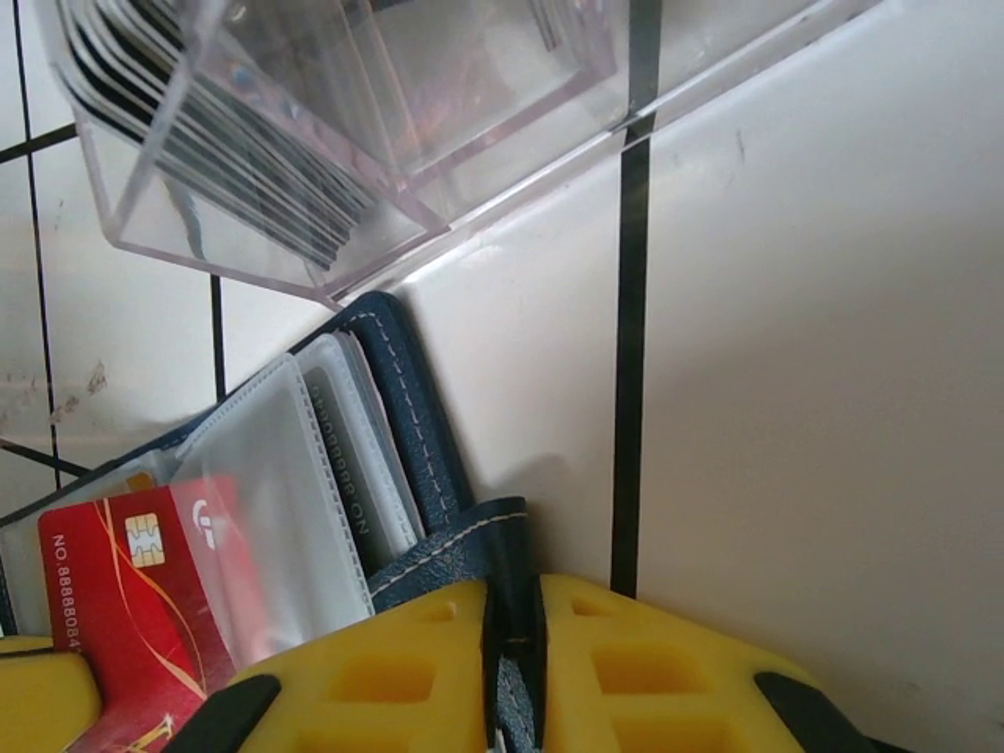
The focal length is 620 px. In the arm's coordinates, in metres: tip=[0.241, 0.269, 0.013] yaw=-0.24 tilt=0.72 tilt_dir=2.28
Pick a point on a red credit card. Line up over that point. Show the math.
Red credit card: at (134, 581)
Going straight down, the gripper lands at: (515, 611)
Error right in the picture ≈ -0.091 m
Error up in the picture ≈ -0.010 m (as if seen from straight overhead; perspective puts the point's pixel above the landing spot)
Picture right, in the arm's axes = (cos(yaw), sin(yaw)) = (cos(-0.24), sin(-0.24)) = (0.971, -0.238)
Picture up, in the arm's axes = (-sin(yaw), cos(yaw)) = (0.238, 0.971)
Move = error right * picture right + error up * picture up = -0.091 * (0.971, -0.238) + (-0.010) * (0.238, 0.971) = (-0.091, 0.012) m
New position = tip + move = (0.241, 0.269) + (-0.091, 0.012) = (0.150, 0.281) m
Length of the move = sqrt((-0.091)^2 + 0.012^2) = 0.092 m
Lined up before moving (within 0.02 m)? 0.092 >= 0.02, so no
